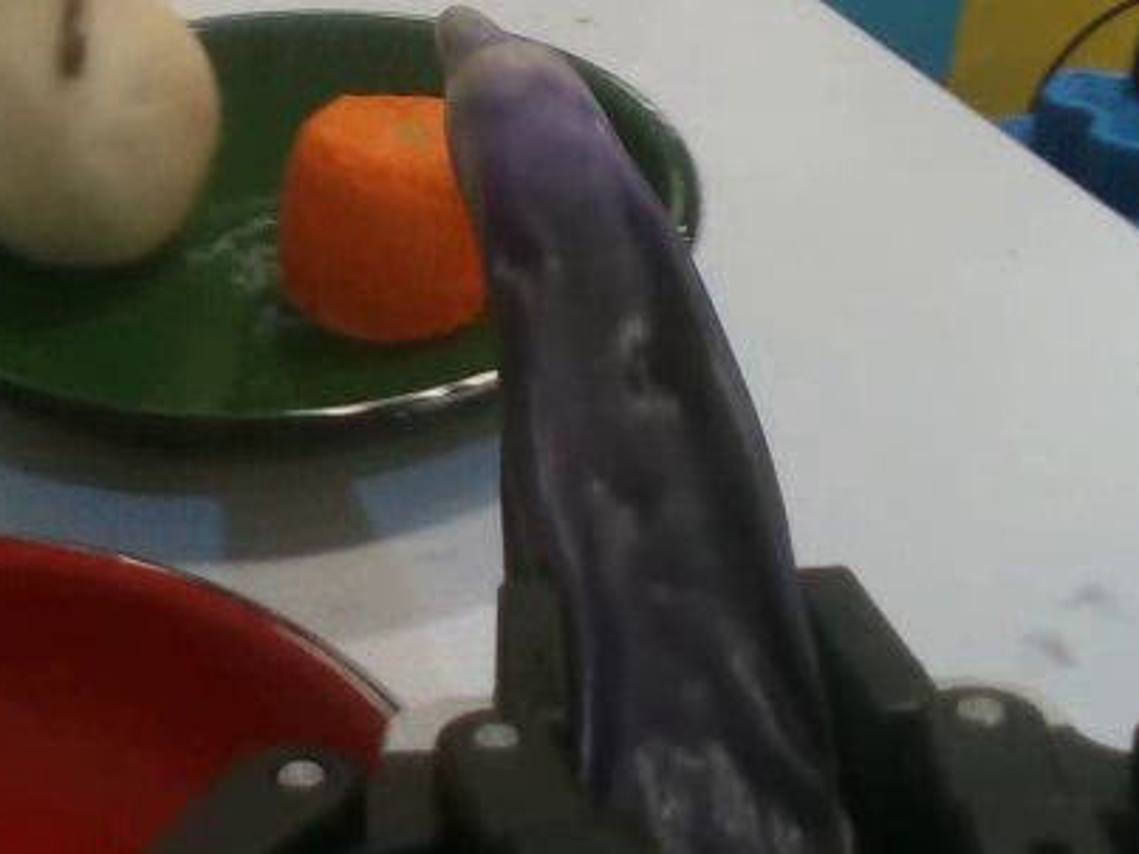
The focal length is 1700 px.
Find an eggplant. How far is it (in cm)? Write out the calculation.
Pixel: (640, 527)
Opposite edges: (505, 505), (767, 446)
Apparent size = √((767 − 505)² + (505 − 446)²) = 269 px
Physical size ≈ 2.8 cm
Depth = focal length × physical size ÷ apparent size = 1700 × 2.8 ÷ 269 = 17.7 cm
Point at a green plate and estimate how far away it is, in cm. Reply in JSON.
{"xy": [74, 326], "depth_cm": 45.3}
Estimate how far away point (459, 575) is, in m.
0.376
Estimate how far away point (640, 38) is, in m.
0.603
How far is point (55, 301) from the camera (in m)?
0.462
